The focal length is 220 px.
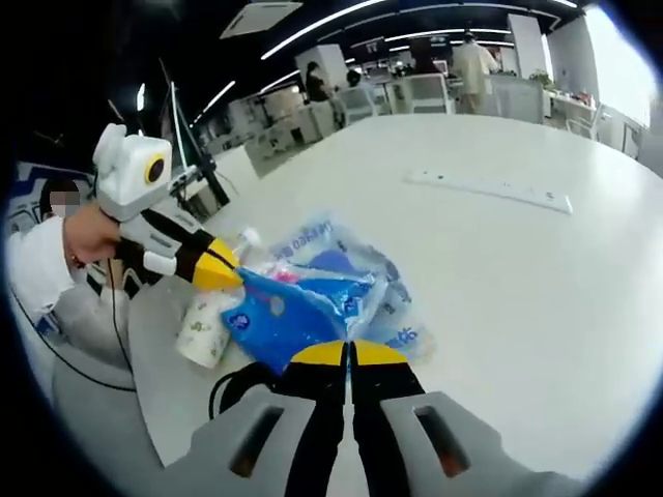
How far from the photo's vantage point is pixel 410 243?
0.247 metres

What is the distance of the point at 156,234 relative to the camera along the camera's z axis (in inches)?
5.54

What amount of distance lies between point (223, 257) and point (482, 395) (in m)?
0.250

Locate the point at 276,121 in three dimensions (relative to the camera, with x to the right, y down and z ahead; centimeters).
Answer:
(-159.6, -282.8, 442.7)

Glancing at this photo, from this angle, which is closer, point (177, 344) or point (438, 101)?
point (177, 344)

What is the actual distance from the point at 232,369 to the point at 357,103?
2960 millimetres

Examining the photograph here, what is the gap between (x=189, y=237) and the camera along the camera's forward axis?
0.557 ft

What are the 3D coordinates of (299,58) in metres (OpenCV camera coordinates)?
(-1.049, -4.371, 3.777)

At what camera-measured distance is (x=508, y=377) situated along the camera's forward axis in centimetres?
10.7

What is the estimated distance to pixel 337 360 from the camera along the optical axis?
0.082 metres

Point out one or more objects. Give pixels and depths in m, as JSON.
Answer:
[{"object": "printed paper roll", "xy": [202, 326], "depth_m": 0.170}, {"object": "blue packet", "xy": [281, 310], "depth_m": 0.173}]

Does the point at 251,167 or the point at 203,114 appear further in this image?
the point at 203,114

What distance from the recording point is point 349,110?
2.546m

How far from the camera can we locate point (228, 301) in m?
0.195

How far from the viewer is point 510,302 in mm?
152

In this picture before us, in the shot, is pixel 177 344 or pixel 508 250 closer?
pixel 177 344

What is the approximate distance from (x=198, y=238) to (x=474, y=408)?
0.274 m

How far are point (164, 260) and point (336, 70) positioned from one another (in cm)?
577.3
